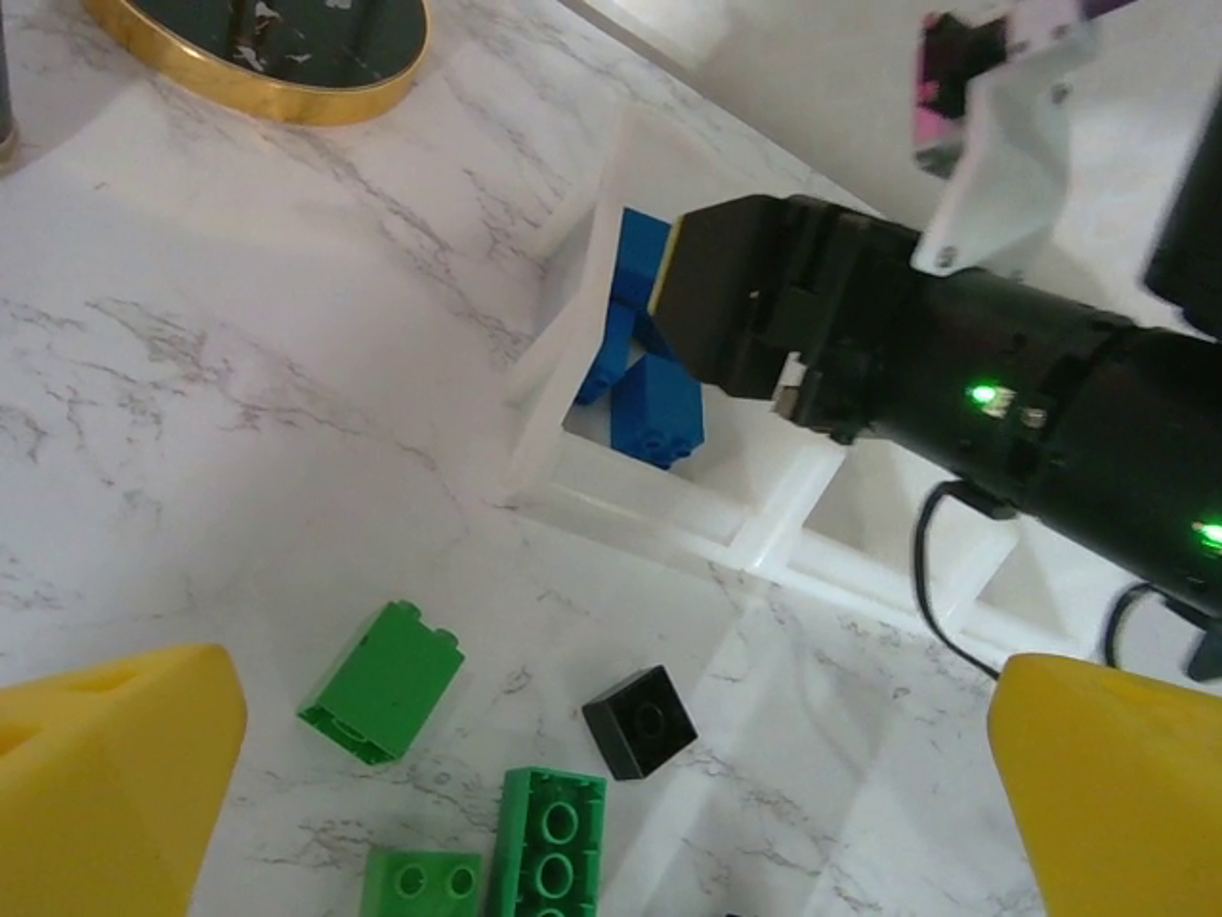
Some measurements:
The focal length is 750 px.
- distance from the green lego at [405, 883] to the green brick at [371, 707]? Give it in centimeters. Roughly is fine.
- About 5 cm apart.
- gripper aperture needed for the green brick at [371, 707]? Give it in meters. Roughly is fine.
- Looks like 0.03 m.
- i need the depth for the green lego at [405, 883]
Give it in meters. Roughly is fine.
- I'd say 0.22 m.
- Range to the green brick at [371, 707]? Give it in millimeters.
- The camera is 226 mm from the green brick at [371, 707].
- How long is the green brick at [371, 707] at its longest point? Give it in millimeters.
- Somewhere around 46 mm.
